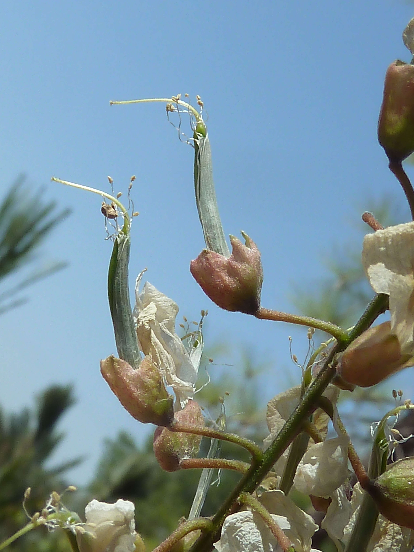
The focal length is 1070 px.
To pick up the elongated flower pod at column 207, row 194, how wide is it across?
2 millimeters

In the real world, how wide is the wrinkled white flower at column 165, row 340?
6 millimeters

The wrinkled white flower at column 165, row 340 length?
13 millimeters

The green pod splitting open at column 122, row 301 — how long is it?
12 millimeters

